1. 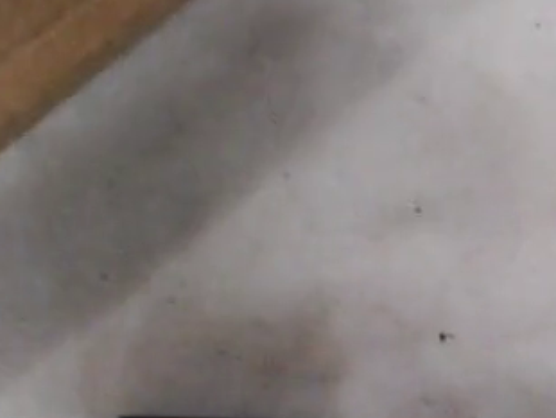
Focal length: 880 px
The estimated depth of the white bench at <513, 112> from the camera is 15 cm.
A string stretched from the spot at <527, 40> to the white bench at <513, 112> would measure 1 cm.
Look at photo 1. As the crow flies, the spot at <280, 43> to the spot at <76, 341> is 6 cm.
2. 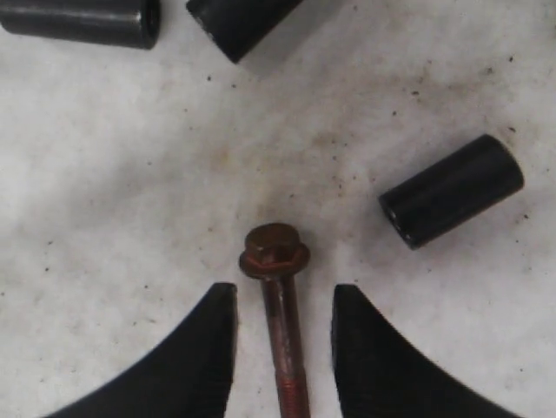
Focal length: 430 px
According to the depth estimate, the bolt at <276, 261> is 12 cm from the camera.
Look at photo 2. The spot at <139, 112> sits 13 cm from the camera.
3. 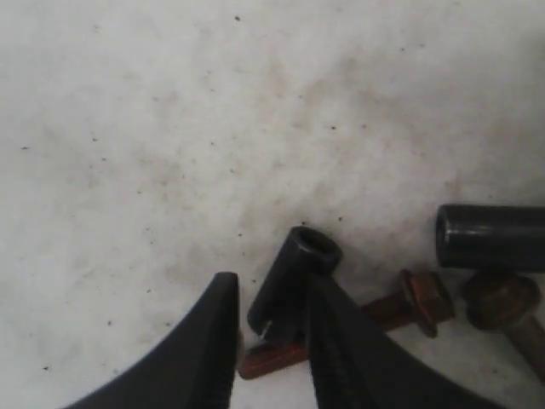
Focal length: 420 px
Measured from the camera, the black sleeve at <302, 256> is 12 cm away.
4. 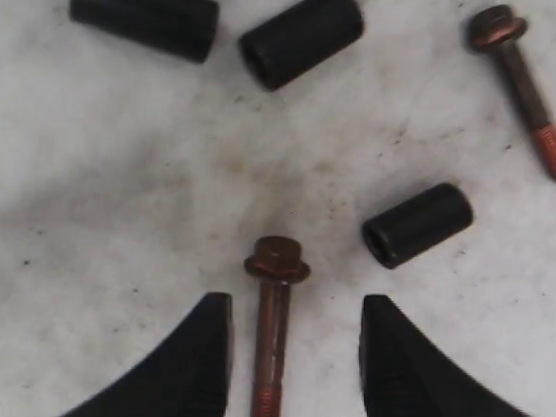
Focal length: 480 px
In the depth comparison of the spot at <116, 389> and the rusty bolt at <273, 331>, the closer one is the spot at <116, 389>.
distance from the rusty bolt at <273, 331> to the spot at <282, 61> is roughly 8 cm
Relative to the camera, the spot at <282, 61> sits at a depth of 13 cm.
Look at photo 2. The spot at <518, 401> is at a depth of 16 cm.
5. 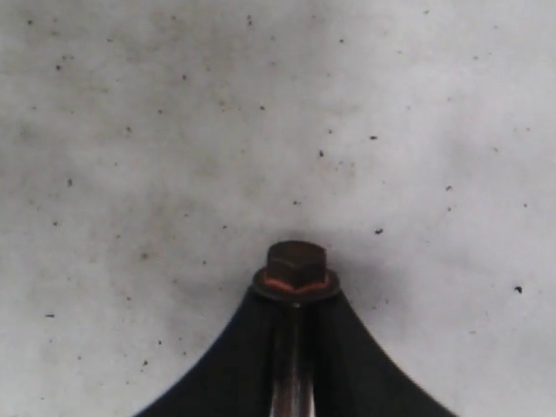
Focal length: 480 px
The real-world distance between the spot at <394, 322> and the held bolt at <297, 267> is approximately 4 cm.
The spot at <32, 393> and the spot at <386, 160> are 12 cm apart.
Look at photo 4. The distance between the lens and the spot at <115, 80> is 13 cm.
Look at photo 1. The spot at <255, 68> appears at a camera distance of 14 cm.
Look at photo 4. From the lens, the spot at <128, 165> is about 14 cm away.
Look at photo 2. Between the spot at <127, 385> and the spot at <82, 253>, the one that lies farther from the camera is the spot at <82, 253>.
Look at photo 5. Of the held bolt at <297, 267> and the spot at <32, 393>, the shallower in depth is the held bolt at <297, 267>.
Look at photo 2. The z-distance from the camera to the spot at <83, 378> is 15 cm.
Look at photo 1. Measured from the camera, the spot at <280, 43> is 14 cm away.
